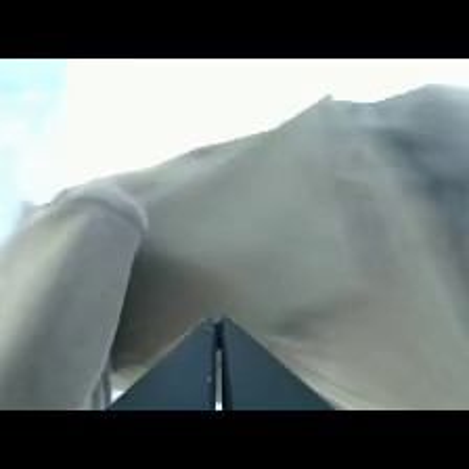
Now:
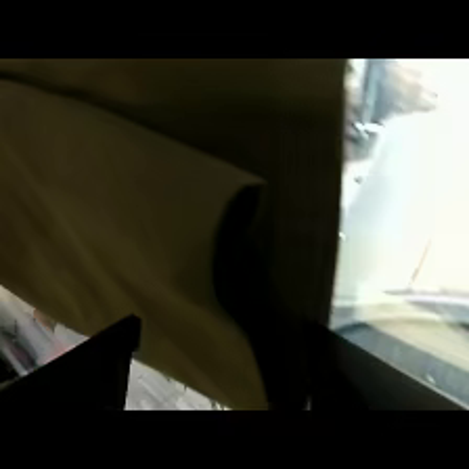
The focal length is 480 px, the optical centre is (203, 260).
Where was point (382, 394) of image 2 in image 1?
on the gripper
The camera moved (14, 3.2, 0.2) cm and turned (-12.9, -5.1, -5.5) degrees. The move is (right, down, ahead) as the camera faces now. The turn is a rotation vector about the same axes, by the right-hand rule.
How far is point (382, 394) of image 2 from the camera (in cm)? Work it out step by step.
Same point in image 1: it moves with the camera, so can't triangulate
Depth by eye ≈ 12.9 cm
